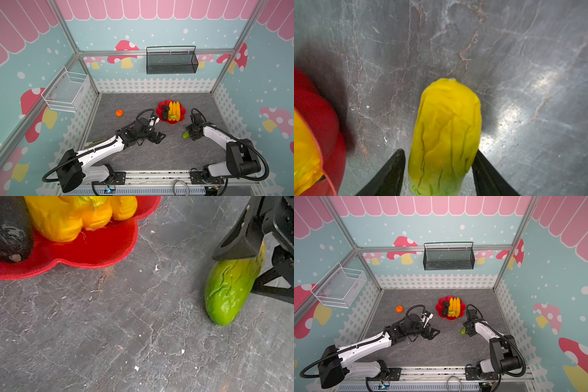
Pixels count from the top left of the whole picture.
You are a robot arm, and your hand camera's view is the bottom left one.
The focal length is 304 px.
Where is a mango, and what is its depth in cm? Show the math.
Location: (230, 291)
Edges: (212, 268), (251, 288)
Size in pixels = sqrt((251 - 212)^2 + (288 - 268)^2) = 44 px
True size: about 5.0 cm
Distance from the camera = focal length * true size / size in pixels = 304 * 5.0 / 44 = 34.5 cm
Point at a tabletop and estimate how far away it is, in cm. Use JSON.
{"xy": [72, 376], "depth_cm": 26.5}
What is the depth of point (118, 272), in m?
0.32
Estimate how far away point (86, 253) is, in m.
0.27
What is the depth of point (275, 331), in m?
0.38
